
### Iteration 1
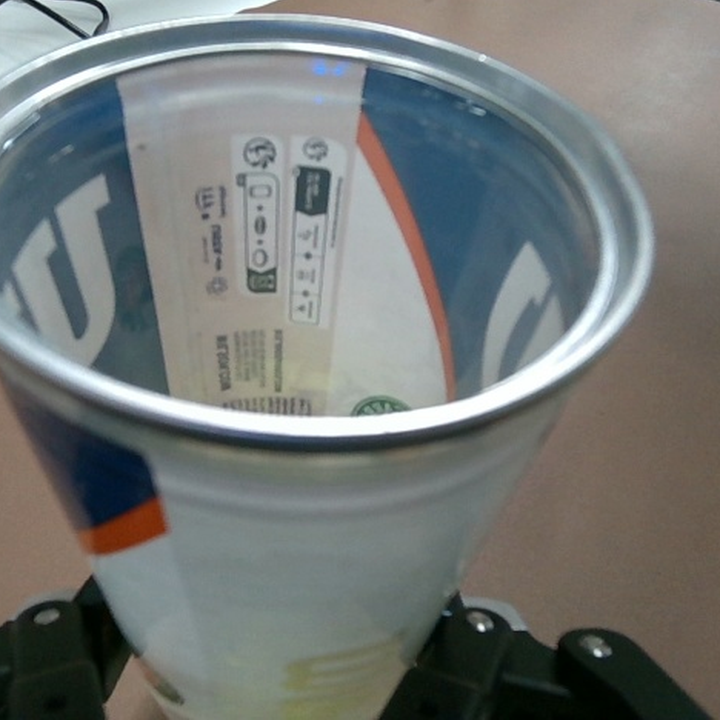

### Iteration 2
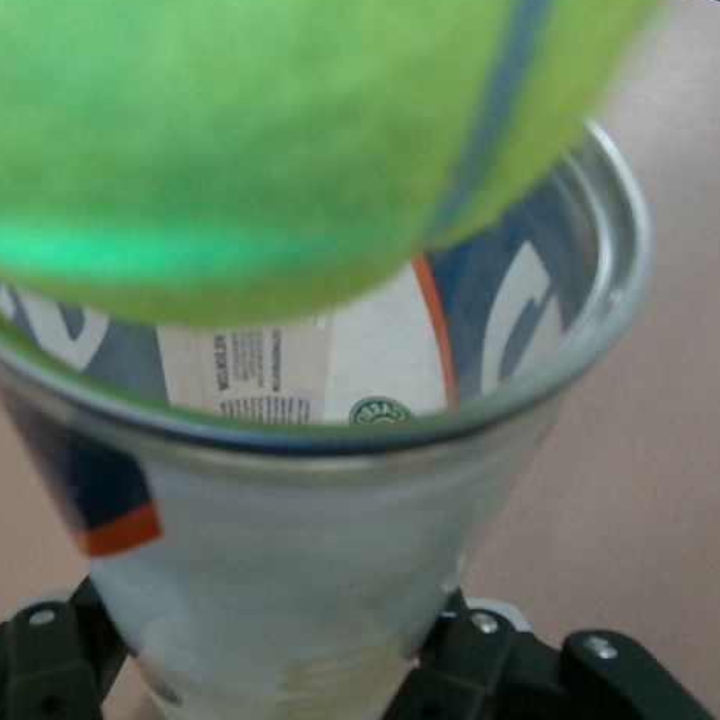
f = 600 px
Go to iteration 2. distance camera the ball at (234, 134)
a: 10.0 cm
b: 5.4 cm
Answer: a
